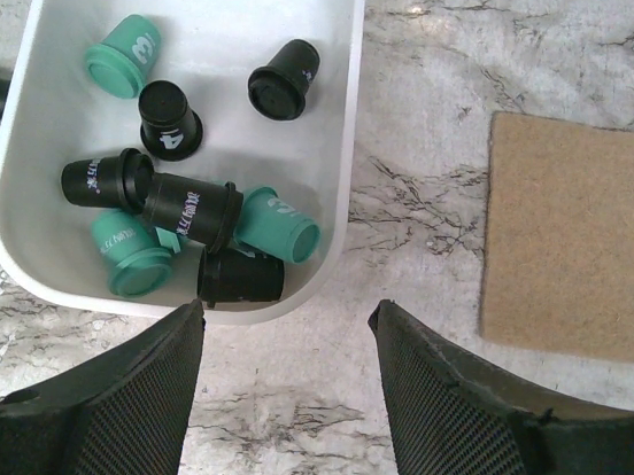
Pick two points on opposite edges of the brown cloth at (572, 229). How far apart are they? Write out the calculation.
Physical span: about 14.7 cm
Edges: (565, 353), (578, 125)
Span in the image = sqrt((578 - 565)^2 + (353 - 125)^2) = 228 px
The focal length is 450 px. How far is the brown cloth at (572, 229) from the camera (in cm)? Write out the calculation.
Depth = focal length * physical span / span in the image = 450 * 14.7 / 228 = 29.0 cm
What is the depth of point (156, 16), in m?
0.292
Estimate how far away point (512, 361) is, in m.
0.267
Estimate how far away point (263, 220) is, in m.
0.233
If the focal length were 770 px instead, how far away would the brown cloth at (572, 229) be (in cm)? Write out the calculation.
Depth = focal length * physical span / span in the image = 770 * 14.7 / 228 = 49.6 cm
